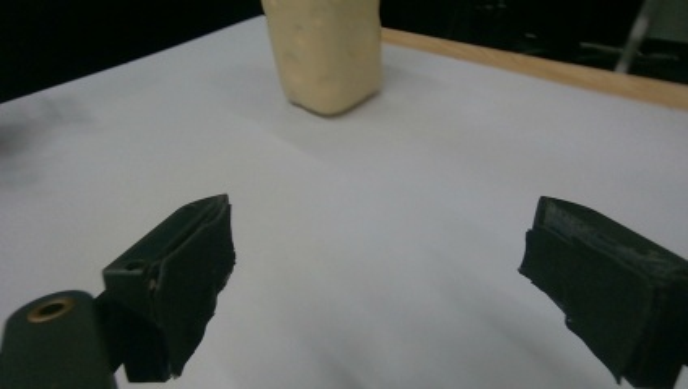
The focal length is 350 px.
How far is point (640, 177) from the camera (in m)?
0.241
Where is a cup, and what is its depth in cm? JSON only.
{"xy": [328, 52], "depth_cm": 29.4}
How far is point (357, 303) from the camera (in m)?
0.190
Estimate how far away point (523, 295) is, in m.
0.184
